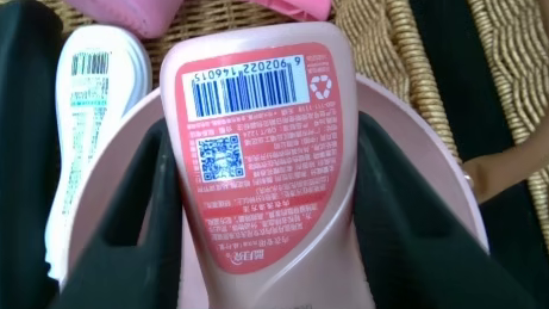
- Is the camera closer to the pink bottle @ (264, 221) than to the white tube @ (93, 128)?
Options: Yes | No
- Yes
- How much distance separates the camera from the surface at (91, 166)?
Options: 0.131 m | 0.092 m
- 0.131 m
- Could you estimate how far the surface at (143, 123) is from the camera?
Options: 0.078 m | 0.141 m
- 0.141 m
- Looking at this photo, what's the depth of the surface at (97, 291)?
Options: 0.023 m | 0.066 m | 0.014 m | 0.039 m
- 0.066 m
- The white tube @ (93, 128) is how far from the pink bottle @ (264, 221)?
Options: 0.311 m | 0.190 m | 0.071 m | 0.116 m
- 0.116 m
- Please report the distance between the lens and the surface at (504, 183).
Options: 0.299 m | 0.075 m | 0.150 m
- 0.150 m
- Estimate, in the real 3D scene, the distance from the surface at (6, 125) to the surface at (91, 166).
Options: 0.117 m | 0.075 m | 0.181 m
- 0.075 m
